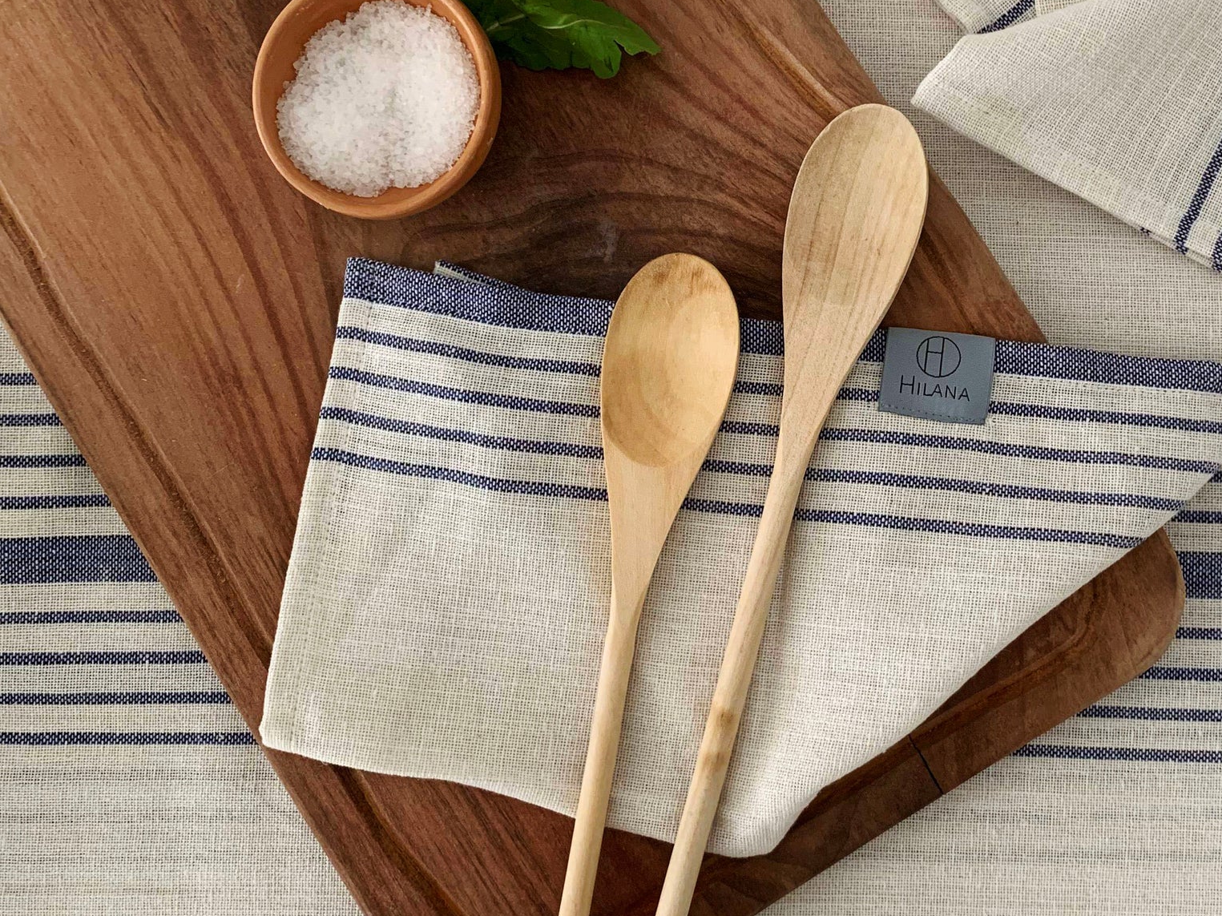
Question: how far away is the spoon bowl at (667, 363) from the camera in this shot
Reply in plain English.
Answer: Roughly 50.3 centimeters.

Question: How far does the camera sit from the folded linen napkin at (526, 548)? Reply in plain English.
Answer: Maybe 50.5 centimeters.

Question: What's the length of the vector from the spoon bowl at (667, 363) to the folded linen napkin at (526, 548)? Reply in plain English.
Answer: Looks like 6.2 centimeters.

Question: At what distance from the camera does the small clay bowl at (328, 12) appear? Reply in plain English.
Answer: 49.8 centimeters or so.

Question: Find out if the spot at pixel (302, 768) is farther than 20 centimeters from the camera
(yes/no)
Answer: yes

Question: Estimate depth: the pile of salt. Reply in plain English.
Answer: 49.6 centimeters or so.

